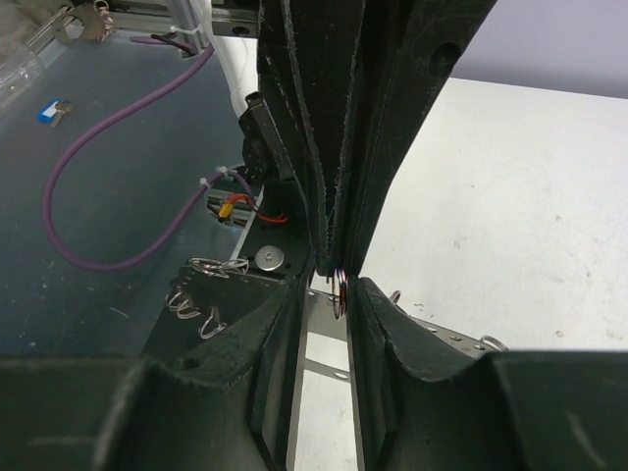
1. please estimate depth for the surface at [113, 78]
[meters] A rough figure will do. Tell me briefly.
Roughly 0.65 m.
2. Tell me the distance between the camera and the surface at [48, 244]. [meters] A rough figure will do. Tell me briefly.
It's 0.49 m away.
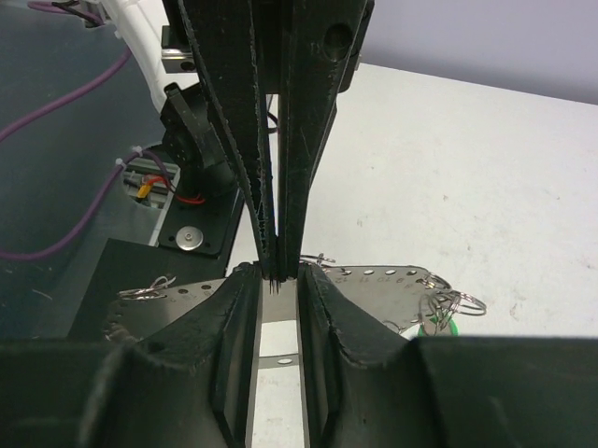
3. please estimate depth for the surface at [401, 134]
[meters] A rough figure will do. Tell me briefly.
Roughly 0.56 m.
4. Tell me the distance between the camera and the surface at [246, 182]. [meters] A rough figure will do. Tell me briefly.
It's 0.13 m away.
